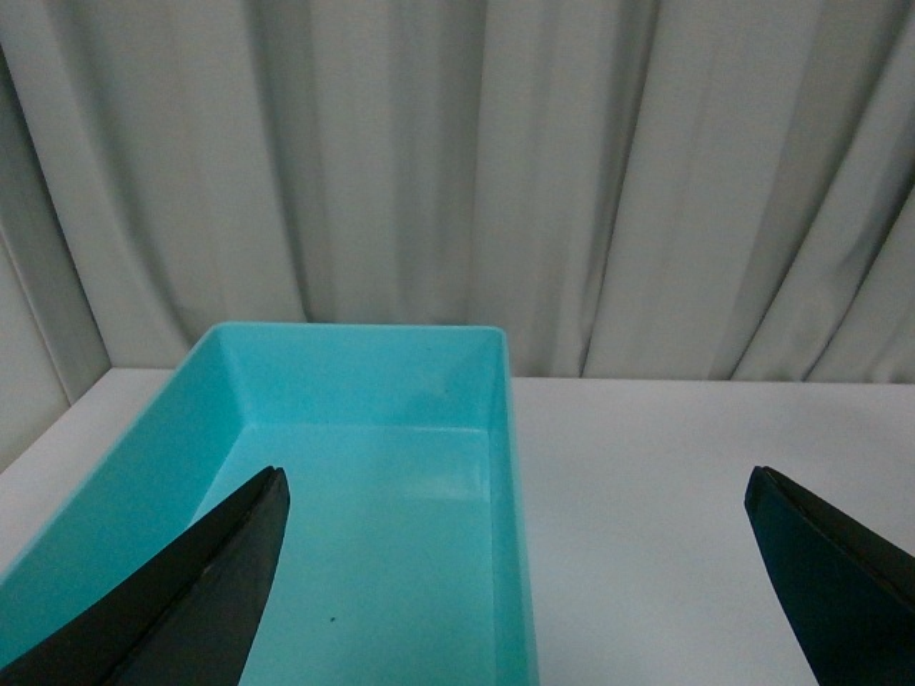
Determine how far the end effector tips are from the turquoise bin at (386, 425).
0.410 meters
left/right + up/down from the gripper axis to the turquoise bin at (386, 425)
left 0.070 meters, down 0.239 meters
